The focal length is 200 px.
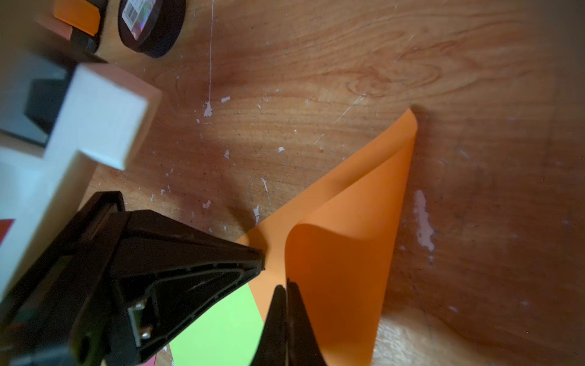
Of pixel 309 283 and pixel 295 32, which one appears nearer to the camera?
pixel 309 283

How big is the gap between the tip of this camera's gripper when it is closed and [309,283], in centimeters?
1.2

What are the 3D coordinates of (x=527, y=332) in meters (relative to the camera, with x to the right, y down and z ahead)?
(0.100, 0.059, 0.085)

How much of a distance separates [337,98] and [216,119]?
104 millimetres

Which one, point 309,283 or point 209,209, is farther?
point 209,209

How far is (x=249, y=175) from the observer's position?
0.156 meters

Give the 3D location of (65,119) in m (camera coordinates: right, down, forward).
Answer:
(-0.079, -0.020, 0.073)

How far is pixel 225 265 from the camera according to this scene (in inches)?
4.92

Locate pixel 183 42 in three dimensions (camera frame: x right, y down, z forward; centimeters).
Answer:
(-10.1, -12.6, 20.2)

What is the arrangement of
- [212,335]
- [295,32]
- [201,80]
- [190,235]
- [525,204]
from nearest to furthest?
1. [525,204]
2. [190,235]
3. [295,32]
4. [212,335]
5. [201,80]

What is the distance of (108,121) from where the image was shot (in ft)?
0.245

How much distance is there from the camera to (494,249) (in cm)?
9.0

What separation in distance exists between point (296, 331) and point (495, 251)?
9.4 centimetres

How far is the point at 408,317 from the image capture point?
10.4 cm

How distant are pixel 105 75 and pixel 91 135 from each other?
21 millimetres

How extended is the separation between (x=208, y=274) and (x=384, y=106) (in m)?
0.141

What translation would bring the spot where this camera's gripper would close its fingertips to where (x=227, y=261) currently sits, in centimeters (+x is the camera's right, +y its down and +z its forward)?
(-3.5, -0.6, 2.6)

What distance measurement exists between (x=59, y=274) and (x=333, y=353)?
0.122 meters

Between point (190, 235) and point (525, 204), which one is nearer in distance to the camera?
point (525, 204)

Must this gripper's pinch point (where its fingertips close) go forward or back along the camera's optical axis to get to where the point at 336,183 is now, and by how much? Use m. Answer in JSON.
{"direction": "forward", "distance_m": 0.027}

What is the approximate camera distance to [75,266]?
84 mm

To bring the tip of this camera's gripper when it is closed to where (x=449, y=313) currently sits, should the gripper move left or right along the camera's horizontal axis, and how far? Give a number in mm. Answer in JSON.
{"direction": "right", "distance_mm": 77}

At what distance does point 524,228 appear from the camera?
86 millimetres

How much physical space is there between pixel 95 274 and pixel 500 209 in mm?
174

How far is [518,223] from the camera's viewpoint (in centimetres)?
8.7

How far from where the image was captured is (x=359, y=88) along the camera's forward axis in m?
0.121

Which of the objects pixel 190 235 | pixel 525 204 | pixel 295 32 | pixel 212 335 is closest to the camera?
pixel 525 204
